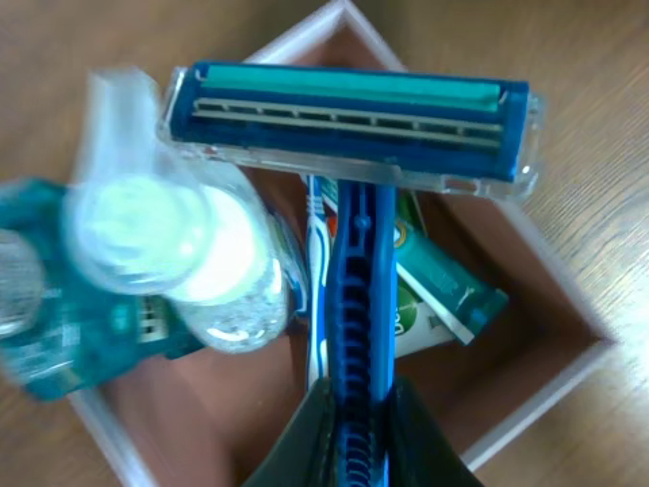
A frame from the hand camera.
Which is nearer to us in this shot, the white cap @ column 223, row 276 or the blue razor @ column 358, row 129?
blue razor
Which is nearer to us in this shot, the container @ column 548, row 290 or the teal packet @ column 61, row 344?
teal packet
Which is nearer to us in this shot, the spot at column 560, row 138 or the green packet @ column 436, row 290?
green packet @ column 436, row 290
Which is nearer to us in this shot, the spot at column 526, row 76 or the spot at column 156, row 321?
spot at column 156, row 321
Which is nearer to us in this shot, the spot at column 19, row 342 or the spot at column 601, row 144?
spot at column 19, row 342
